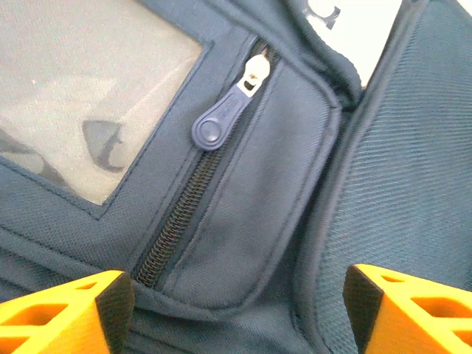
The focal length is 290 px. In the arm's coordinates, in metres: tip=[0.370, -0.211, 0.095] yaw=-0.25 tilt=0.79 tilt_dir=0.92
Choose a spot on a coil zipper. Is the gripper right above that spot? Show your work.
Coil zipper: at (177, 221)
Spot straight below the gripper: (215, 275)
Offset right in the image ~ -0.015 m
Offset up in the image ~ 0.020 m
Image right, in the arm's axes = (cos(yaw), sin(yaw)) = (cos(-0.25), sin(-0.25)) = (0.969, -0.247)
Image up, in the arm's axes = (-sin(yaw), cos(yaw)) = (0.247, 0.969)
Move = offset right * image right + offset up * image up = -0.015 * (0.969, -0.247) + 0.020 * (0.247, 0.969) = (-0.010, 0.023) m
Goal = tip + move = (0.370, -0.211) + (-0.010, 0.023) = (0.360, -0.188) m
Length of the move = sqrt((-0.010)**2 + 0.023**2) = 0.025 m
Lined up (within 0.02 m)? 0.025 >= 0.02, so no
